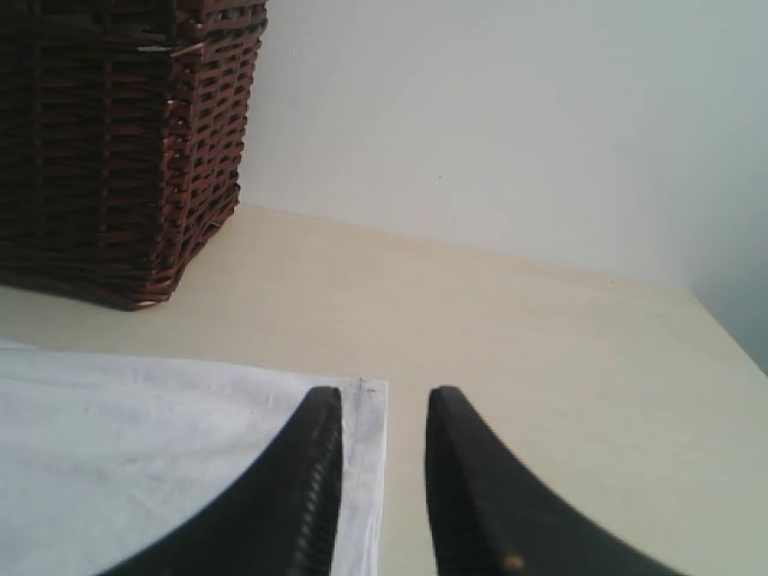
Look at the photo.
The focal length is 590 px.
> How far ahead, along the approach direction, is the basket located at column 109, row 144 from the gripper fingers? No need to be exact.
The gripper's remaining advance to be level with the basket located at column 109, row 144 is 12in.
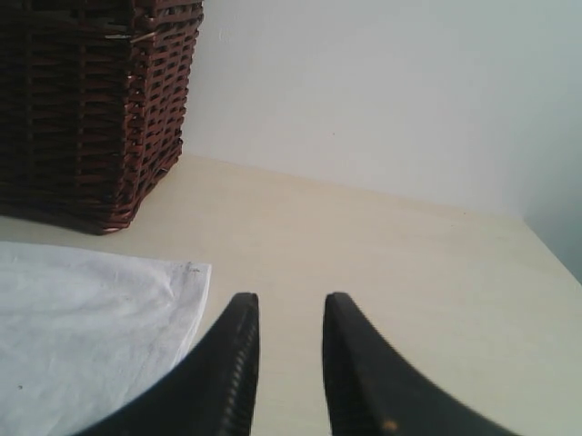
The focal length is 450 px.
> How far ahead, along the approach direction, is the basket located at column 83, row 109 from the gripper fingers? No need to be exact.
The gripper's remaining advance to be level with the basket located at column 83, row 109 is 12in.
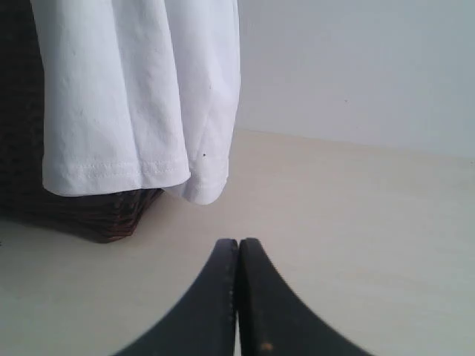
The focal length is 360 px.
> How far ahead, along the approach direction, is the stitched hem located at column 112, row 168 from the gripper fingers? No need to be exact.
The gripper's remaining advance to be level with the stitched hem located at column 112, row 168 is 5in.
